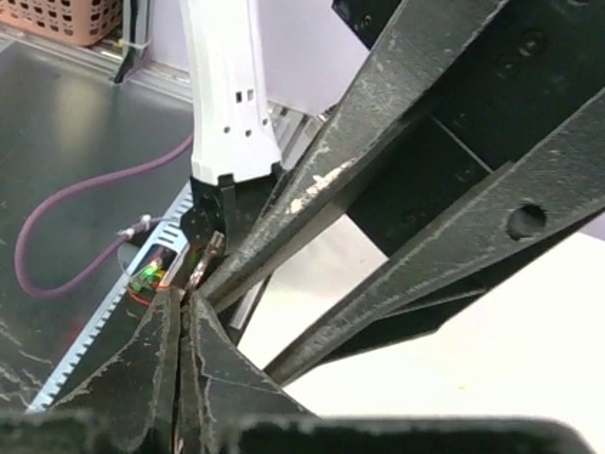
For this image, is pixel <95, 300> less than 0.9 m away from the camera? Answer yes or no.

Yes

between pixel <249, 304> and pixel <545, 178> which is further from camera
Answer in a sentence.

Between pixel <249, 304> and pixel <545, 178>, the one lying at greater depth is pixel <249, 304>.

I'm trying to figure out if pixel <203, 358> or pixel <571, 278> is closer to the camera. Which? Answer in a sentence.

Comparing how far pixel <203, 358> and pixel <571, 278> are from the camera, the nearer is pixel <203, 358>.

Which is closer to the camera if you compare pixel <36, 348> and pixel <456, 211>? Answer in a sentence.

When pixel <36, 348> and pixel <456, 211> are compared by distance to the camera, the closer is pixel <456, 211>.

